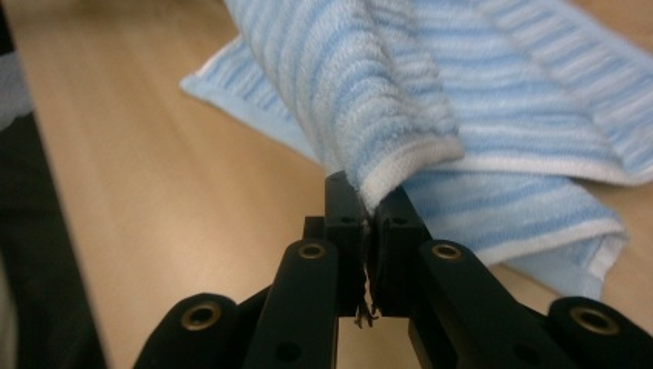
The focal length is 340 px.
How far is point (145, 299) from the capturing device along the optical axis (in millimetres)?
161

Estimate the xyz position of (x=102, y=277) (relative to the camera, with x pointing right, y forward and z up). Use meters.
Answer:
(-0.114, 0.169, -0.048)

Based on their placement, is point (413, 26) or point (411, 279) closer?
point (411, 279)

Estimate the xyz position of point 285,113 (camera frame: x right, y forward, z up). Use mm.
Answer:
(-25, 207, 44)

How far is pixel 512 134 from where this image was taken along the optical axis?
0.18 metres

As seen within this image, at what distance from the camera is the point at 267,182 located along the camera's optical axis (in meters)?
0.18

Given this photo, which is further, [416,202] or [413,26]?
[413,26]

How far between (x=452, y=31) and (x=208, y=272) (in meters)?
0.21

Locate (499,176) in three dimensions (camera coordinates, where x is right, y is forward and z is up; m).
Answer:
(0.087, 0.168, 0.004)

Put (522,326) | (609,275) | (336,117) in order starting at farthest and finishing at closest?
(609,275), (336,117), (522,326)

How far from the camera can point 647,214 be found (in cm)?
15.2

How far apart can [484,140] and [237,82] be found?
0.16m

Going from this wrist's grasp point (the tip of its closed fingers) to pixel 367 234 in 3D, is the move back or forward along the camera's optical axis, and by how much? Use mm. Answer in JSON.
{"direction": "back", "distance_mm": 27}

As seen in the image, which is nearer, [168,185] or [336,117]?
[336,117]

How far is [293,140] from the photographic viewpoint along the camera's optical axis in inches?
7.73

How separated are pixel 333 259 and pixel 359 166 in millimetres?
36

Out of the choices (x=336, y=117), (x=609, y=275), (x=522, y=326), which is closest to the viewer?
(x=522, y=326)

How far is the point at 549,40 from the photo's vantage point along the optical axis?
212mm

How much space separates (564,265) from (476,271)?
0.11 meters

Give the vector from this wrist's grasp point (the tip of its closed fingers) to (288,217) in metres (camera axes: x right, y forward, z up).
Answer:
(-0.028, 0.061, -0.011)

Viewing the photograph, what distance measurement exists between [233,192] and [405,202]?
0.395 ft

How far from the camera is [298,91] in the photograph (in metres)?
0.15

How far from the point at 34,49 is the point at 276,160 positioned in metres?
0.25

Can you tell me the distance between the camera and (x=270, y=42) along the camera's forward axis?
0.528 ft

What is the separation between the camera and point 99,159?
0.682 feet

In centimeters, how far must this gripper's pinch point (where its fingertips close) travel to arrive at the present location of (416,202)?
6.6

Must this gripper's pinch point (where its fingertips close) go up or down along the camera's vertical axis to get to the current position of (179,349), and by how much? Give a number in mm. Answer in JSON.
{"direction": "down", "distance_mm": 19}
